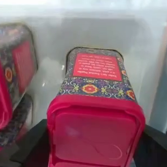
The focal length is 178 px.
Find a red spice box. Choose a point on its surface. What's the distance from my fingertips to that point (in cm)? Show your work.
Where the fingertips would meet: at (91, 127), depth ≈ 11.0 cm
Red spice box: at (95, 121), depth ≈ 8.1 cm
Ahead = object depth - fingertip depth = 8.1 - 11.0 = -2.9 cm
Right of the fingertips ≈ -0.1 cm
Down from the fingertips ≈ -0.7 cm
Total distance = √(ahead² + right² + down²) = √((-2.9)² + (-0.1)² + (-0.7)²) = 3.0 cm
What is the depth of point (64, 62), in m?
0.174
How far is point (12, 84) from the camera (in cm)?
10.9
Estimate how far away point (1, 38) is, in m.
0.118
